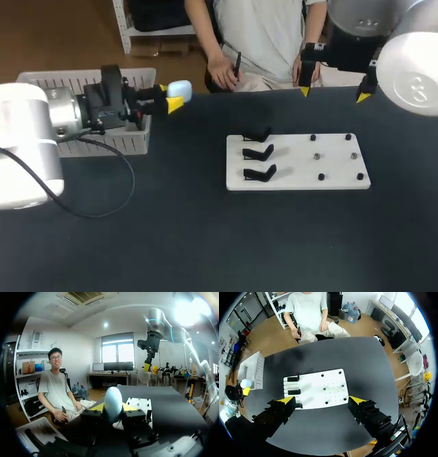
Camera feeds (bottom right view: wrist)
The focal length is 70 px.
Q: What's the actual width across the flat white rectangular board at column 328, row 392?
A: Approximately 16.0 centimetres.
